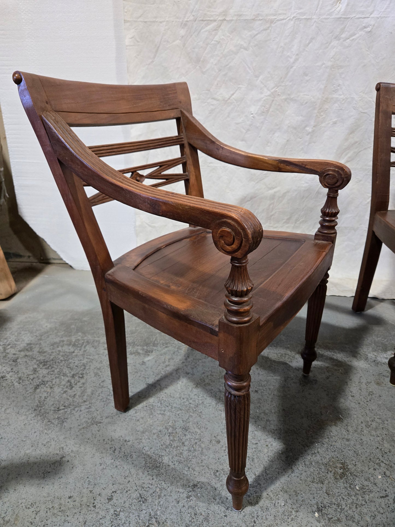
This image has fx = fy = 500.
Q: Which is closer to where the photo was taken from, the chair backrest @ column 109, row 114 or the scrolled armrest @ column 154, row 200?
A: Of the chair backrest @ column 109, row 114 and the scrolled armrest @ column 154, row 200, the camera is closer to the scrolled armrest.
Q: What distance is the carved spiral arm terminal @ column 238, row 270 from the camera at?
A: Along the camera's viewing axis, the carved spiral arm terminal @ column 238, row 270 is 84.3 centimeters out.
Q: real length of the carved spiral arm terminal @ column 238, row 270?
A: Judging from the image, the carved spiral arm terminal @ column 238, row 270 is about 18.6 centimeters long.
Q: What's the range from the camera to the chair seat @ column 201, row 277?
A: The estimated depth of the chair seat @ column 201, row 277 from the camera is 112.4 centimeters.
